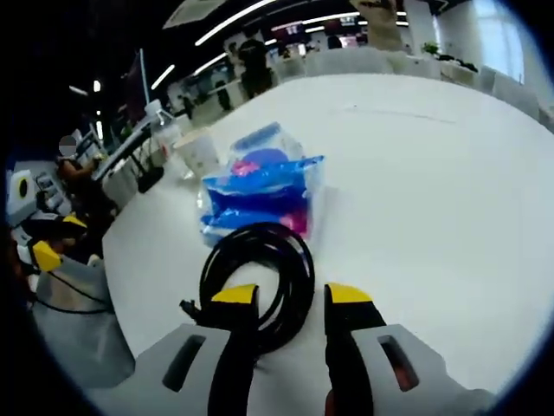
Q1. How far from the camera would you say pixel 228,199 is (inches)? Roughly is fine.
A1. 7in

Q2. Say the depth of pixel 360,159. I need it in inches. Roughly is fine.
A2. 9in

Q3. Please estimate how far pixel 370,79 lies from pixel 298,206. I need it in inches. Roughly is fine.
A3. 29in

Q4. What distance is pixel 298,206 from the camera at (inches)? Roughly is fine.
A4. 6in

Q5. Range to pixel 370,79 (inches)? Roughly is fine.
A5. 22in

Q6. Give an estimate of the distance between pixel 360,159 and pixel 362,230. I need it in inches. Roughly is fine.
A6. 4in

